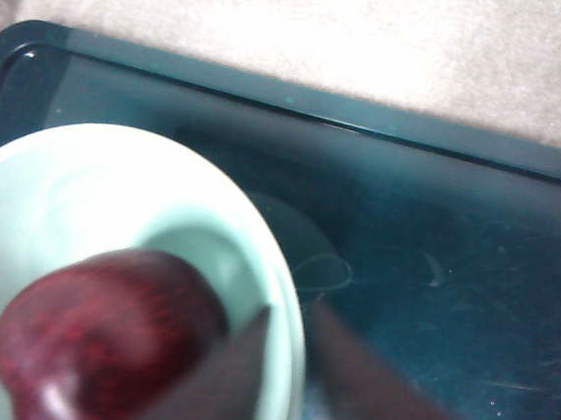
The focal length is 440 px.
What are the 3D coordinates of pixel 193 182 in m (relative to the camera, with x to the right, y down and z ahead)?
(-0.025, -0.008, 0.131)

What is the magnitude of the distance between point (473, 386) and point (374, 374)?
0.252ft

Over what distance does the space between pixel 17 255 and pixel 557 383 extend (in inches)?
6.87

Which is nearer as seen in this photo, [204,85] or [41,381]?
[41,381]

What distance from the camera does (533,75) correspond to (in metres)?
0.150

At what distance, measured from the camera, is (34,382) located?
0.102 meters

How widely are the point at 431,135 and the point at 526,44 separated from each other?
4.6 centimetres

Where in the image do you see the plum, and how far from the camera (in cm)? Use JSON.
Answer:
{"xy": [105, 339], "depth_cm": 10.6}

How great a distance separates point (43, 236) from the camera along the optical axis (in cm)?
14.8

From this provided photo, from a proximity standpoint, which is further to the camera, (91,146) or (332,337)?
(91,146)

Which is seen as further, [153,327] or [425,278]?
[425,278]

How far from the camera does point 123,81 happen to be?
182 millimetres

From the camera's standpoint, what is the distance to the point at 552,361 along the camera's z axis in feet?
0.449

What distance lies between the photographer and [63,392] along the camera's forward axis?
3.97 inches

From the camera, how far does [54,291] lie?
11.4 cm

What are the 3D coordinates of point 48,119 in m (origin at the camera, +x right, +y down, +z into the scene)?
(-0.096, -0.038, 0.188)

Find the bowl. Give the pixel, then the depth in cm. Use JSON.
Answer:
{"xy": [65, 192], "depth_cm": 14.1}

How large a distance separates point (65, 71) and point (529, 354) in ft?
0.663

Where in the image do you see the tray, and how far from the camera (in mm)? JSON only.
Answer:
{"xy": [442, 271], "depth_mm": 147}

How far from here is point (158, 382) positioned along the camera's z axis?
11.0 centimetres
